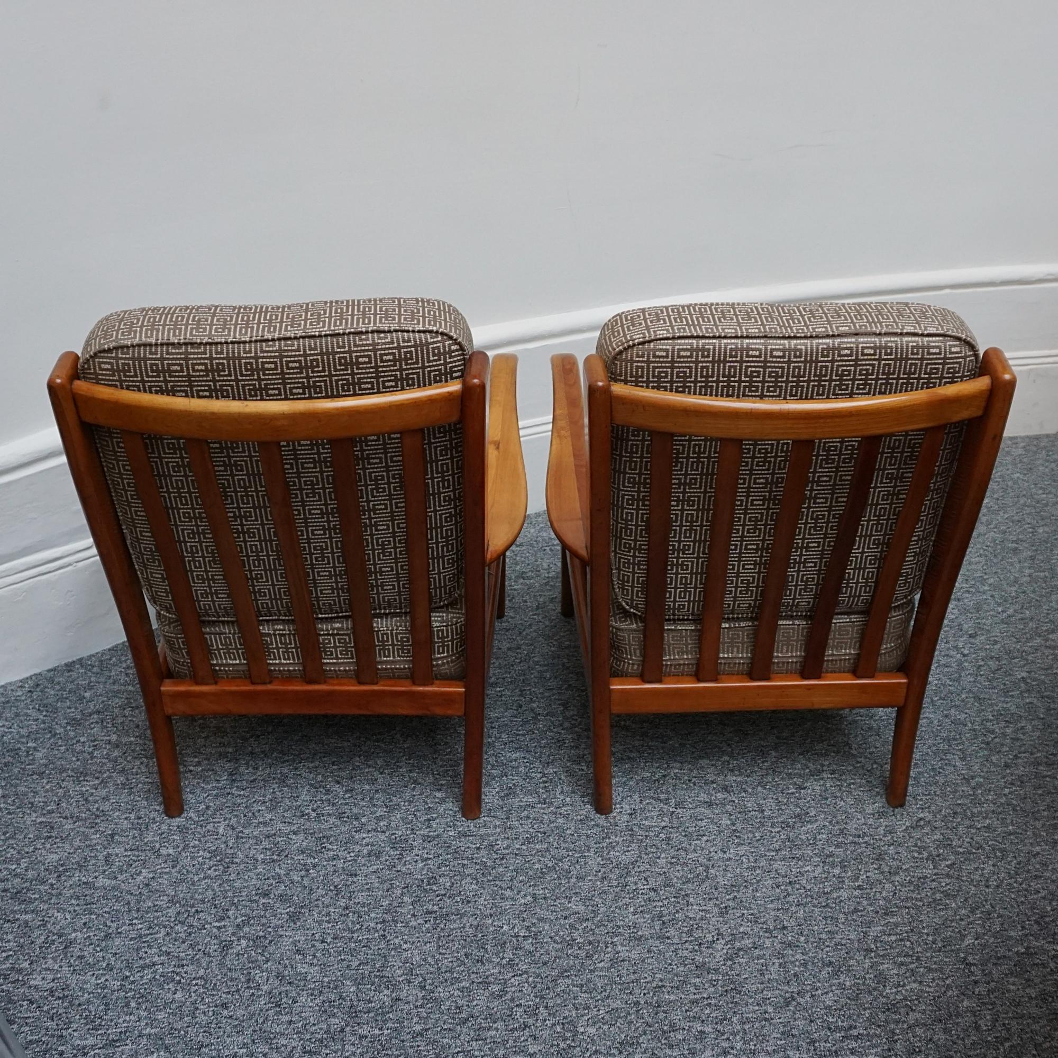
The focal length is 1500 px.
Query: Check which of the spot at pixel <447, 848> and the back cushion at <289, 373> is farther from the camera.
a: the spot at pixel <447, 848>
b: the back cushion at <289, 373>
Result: a
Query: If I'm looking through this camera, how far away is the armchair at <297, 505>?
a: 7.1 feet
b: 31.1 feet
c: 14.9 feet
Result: a
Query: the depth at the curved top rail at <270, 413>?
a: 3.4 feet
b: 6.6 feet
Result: b
